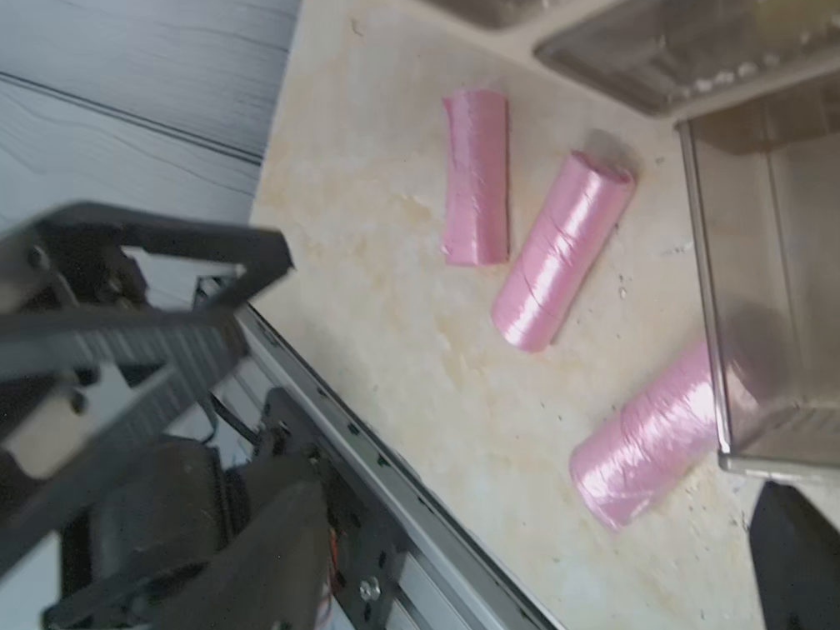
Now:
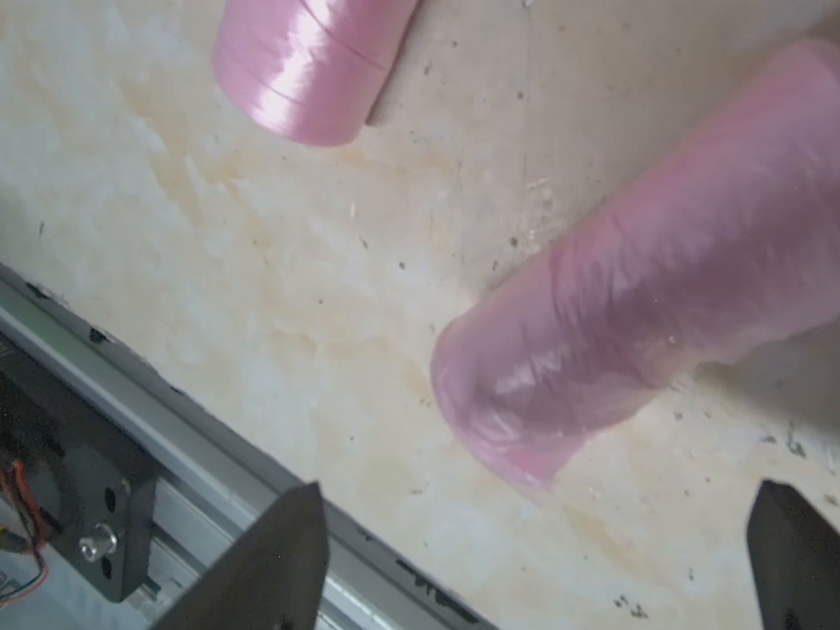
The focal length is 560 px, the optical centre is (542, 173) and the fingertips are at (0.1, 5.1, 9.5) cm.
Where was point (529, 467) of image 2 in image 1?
[612, 512]
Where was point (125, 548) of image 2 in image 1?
[380, 600]
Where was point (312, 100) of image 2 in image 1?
[529, 332]
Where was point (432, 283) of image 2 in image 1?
[573, 428]
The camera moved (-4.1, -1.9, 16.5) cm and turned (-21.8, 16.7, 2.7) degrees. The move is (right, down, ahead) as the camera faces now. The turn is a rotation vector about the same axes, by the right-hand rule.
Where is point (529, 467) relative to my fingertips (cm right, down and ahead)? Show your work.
In image 1: (612, 512)
Lens distortion: small, but non-square pixels can throw off triangulation
Depth by eye ≈ 11.5 cm
Right of the camera ≈ -0.3 cm
Down from the camera ≈ 5.6 cm
From the fingertips = (right, down, depth) - fingertips = (-0.3, 5.6, 11.5) - (0.1, 5.1, 9.5) = (-0.4, 0.5, 2.0) cm
Would closing now pinch that exact spot? no
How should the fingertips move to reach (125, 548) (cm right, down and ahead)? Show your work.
In image 1: (380, 600)
Lens distortion: small, but non-square pixels can throw off triangulation
Depth by eye ≈ 21.2 cm
Right of the camera ≈ -15.8 cm
Down from the camera ≈ 13.2 cm
From the fingertips = (right, down, depth) - fingertips = (-15.8, 13.2, 21.2) - (0.1, 5.1, 9.5) = (-15.9, 8.1, 11.7) cm
Would closing now pinch that exact spot? no
